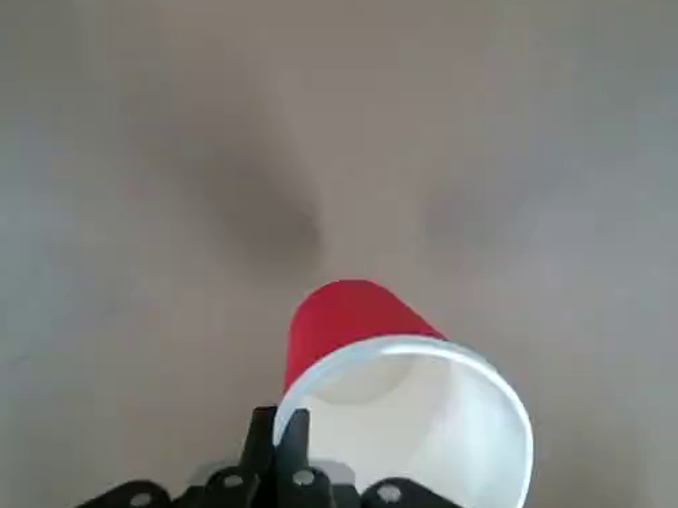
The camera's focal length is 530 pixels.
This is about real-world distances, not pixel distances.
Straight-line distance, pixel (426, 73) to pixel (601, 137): 98 millimetres.
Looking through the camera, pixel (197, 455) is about 355 millimetres away.
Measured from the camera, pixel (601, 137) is 279 millimetres away.
